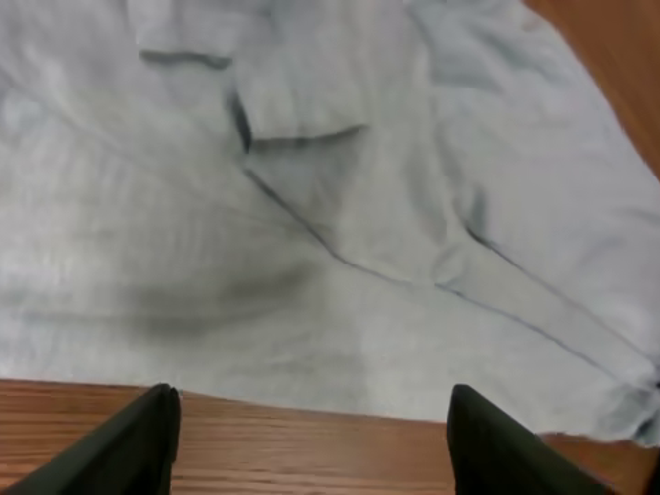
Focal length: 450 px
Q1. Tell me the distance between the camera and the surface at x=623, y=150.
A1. The distance between the lens and the surface at x=623, y=150 is 31.8 cm.

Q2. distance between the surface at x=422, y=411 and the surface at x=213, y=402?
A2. The distance separating the surface at x=422, y=411 and the surface at x=213, y=402 is roughly 12.8 cm.

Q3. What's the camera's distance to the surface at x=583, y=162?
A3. As far as I can tell, the surface at x=583, y=162 is 29.2 cm from the camera.

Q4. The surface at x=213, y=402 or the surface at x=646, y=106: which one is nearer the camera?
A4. For the surface at x=213, y=402 versus the surface at x=646, y=106, closer to the camera is the surface at x=213, y=402.

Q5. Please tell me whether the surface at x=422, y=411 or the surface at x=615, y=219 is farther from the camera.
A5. Of the surface at x=422, y=411 and the surface at x=615, y=219, the one sitting further away is the surface at x=615, y=219.

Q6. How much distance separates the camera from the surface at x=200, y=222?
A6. The camera depth at the surface at x=200, y=222 is 15.5 cm.

